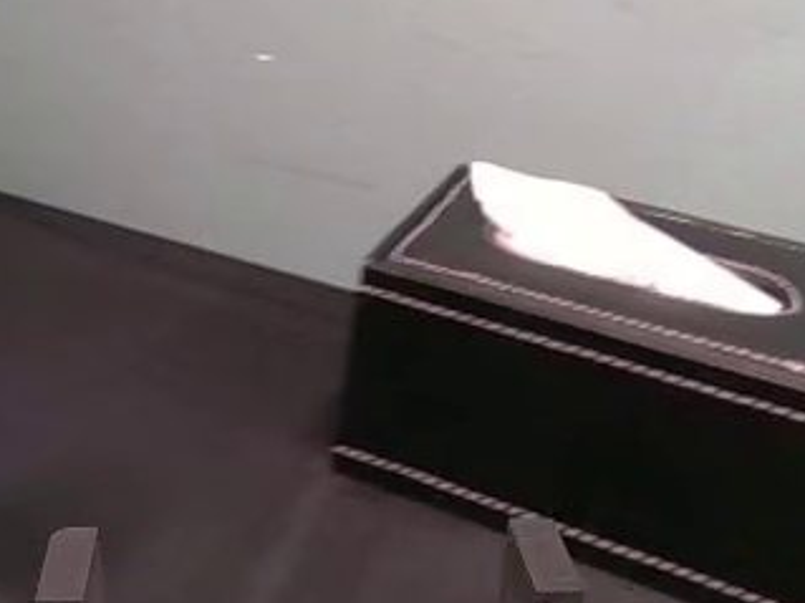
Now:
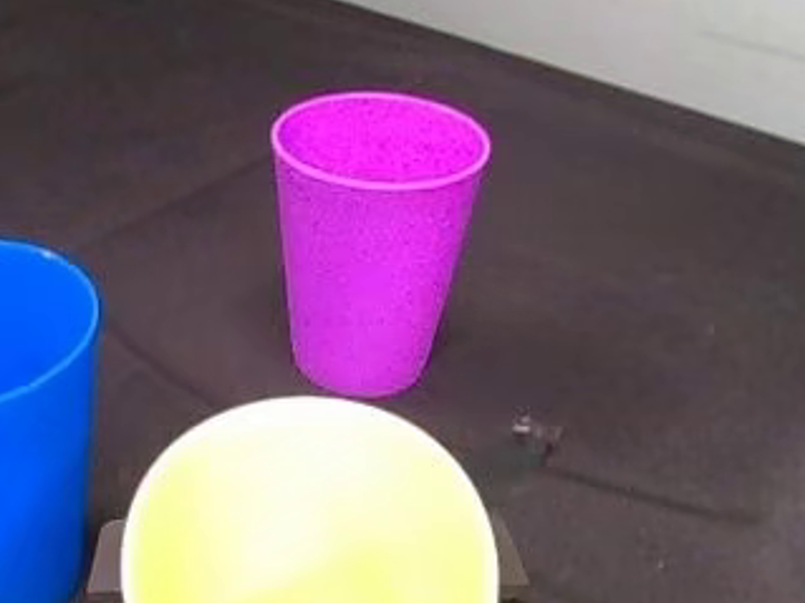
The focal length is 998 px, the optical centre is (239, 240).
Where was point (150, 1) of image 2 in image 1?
out of view
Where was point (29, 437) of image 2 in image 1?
out of view
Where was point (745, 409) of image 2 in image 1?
[188, 547]
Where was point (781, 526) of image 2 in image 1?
out of view
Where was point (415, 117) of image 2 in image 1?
out of view
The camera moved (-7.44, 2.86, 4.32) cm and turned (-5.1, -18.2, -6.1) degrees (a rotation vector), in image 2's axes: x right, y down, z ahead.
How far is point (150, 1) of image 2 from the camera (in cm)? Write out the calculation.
Same point in image 1: out of view, so can't triangulate
Estimated depth ≈ 64.3 cm
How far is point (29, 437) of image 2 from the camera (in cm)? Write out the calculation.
Same point in image 1: out of view, so can't triangulate
Estimated depth ≈ 19.8 cm
